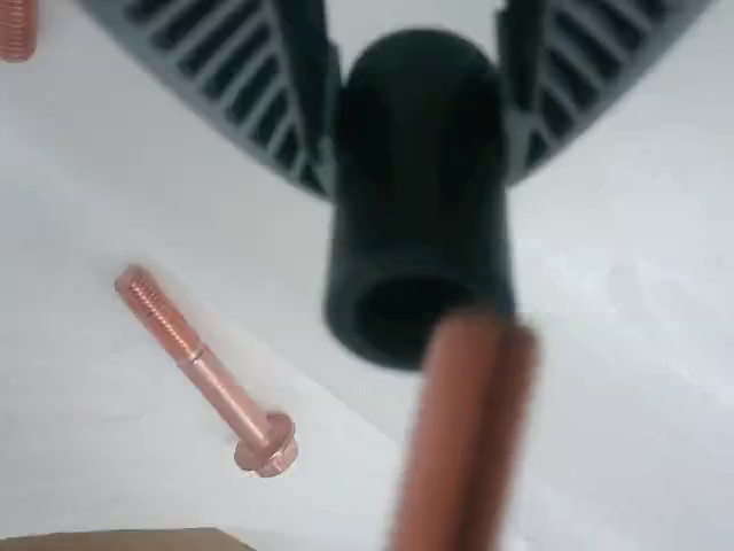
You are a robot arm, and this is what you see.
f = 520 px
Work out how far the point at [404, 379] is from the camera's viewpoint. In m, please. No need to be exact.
The camera is 0.25 m from the point at [404, 379].
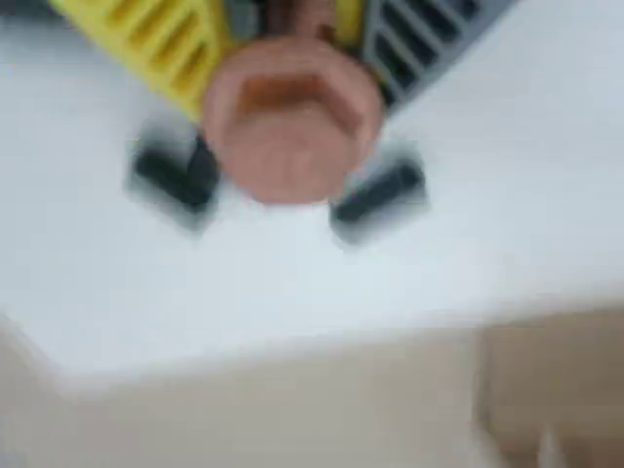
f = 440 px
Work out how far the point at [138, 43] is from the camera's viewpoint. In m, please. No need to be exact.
The camera is 0.07 m from the point at [138, 43].
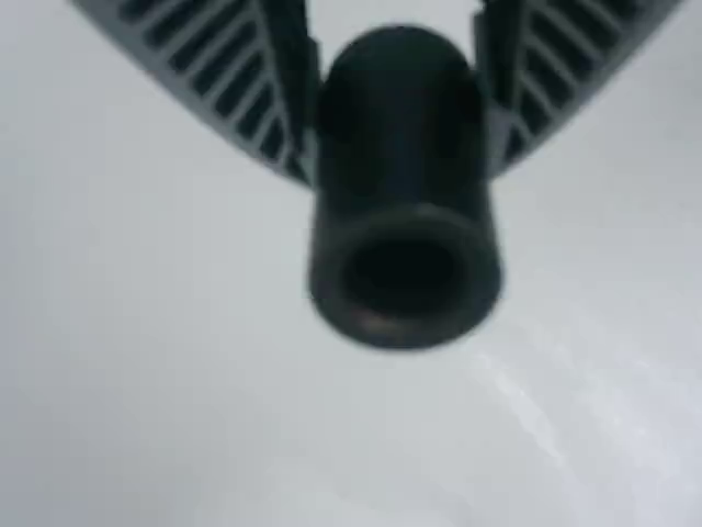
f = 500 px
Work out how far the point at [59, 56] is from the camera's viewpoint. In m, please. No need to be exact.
The camera is 0.21 m from the point at [59, 56].
